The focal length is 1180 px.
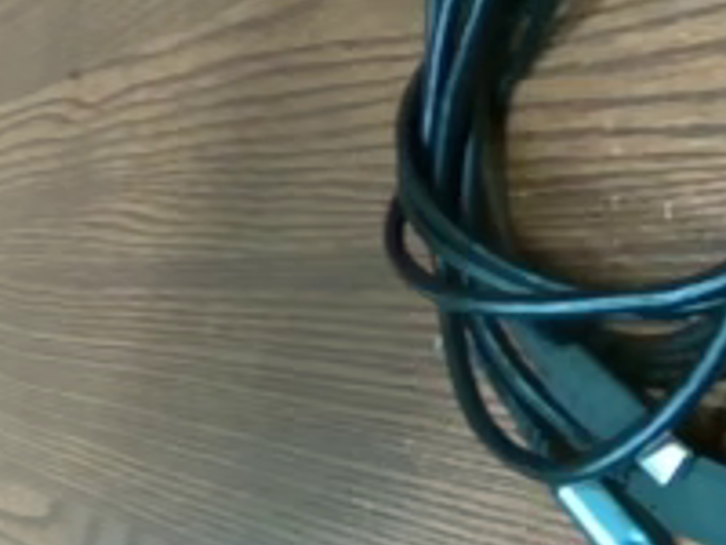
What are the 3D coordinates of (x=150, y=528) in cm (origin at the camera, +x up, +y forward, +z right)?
(-8.5, 40.0, -7.1)

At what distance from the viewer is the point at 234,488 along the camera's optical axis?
355mm

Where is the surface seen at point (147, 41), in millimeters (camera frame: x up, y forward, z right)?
(78, 388, -73)

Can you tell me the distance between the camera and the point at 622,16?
0.748ft

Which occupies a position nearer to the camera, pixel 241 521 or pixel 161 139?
pixel 241 521

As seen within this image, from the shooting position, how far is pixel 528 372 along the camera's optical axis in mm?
238

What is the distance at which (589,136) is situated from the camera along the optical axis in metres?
0.24

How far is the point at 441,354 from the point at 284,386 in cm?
6.7

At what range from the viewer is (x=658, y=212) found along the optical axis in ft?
0.74

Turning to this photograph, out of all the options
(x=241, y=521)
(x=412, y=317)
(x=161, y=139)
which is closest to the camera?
(x=412, y=317)

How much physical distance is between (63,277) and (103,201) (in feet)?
0.16

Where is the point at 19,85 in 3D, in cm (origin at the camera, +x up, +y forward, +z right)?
(7.8, 48.3, -14.4)

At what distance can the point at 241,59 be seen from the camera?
34.1 centimetres

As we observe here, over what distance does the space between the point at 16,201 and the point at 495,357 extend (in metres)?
0.31

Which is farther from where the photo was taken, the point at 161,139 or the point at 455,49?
the point at 161,139

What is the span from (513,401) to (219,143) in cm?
14.7

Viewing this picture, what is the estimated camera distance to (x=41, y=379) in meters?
0.47

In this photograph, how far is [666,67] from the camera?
221 mm

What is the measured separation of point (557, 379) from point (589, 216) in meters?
0.03

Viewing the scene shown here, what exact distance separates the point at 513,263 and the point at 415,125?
39mm

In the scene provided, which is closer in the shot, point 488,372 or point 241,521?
point 488,372

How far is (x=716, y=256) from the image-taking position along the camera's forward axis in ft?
0.71

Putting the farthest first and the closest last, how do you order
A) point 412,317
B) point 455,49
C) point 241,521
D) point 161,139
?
point 161,139 > point 241,521 > point 412,317 > point 455,49
